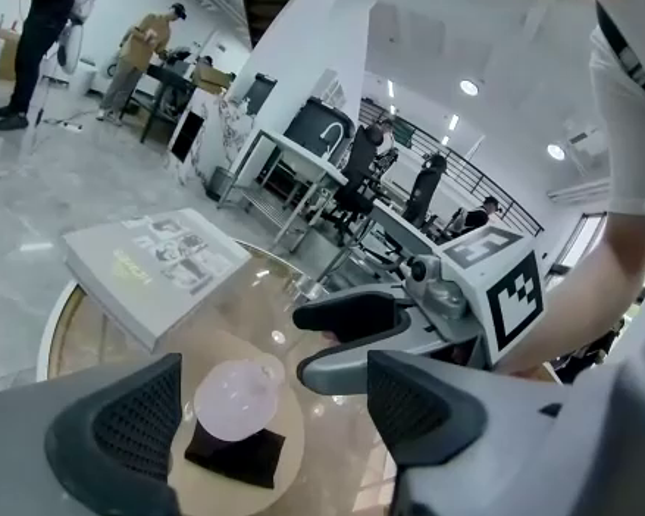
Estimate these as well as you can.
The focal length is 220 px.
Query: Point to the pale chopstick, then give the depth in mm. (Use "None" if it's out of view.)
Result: None
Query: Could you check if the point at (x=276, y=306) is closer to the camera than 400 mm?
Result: no
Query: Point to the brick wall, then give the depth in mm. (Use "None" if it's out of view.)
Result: None
